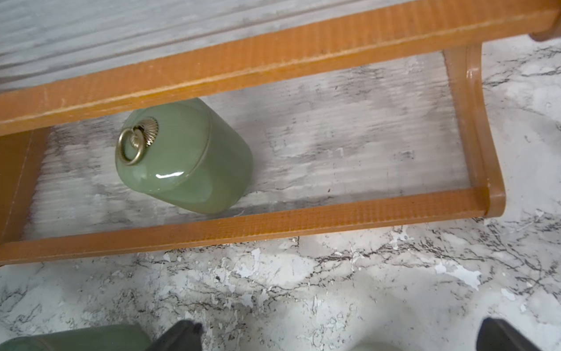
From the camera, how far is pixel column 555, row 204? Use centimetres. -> 19.4 centimetres
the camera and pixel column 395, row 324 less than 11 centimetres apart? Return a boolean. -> False
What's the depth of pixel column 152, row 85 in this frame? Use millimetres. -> 144 millimetres
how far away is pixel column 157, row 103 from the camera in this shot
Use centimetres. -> 14.9 centimetres
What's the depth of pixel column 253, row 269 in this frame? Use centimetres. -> 27.1 centimetres
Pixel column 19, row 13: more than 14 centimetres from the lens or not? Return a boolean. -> True
